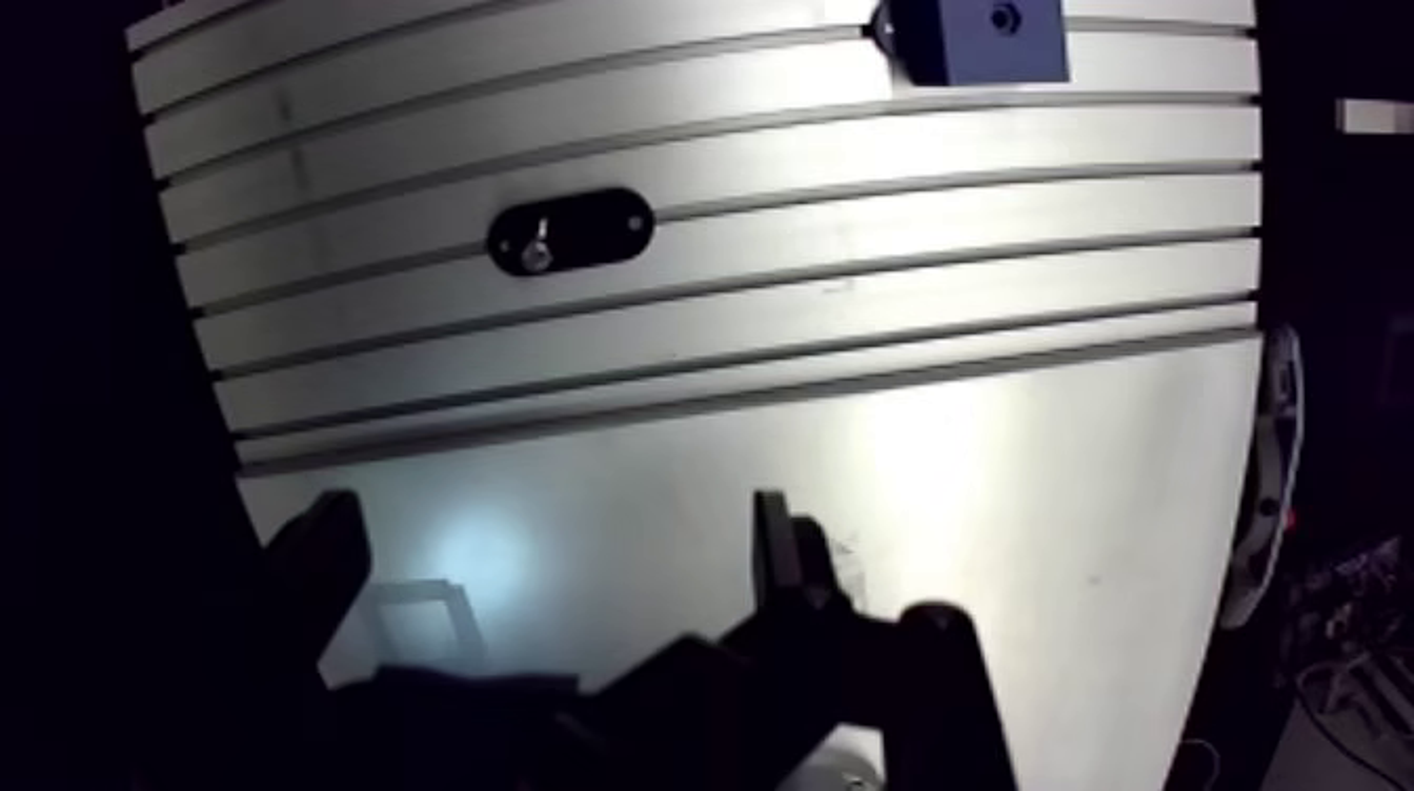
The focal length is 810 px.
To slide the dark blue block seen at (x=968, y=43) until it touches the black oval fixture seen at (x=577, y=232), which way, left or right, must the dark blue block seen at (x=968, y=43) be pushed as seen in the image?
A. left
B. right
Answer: A
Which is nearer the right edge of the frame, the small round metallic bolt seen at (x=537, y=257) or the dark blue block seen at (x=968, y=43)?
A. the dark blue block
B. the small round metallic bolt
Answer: A
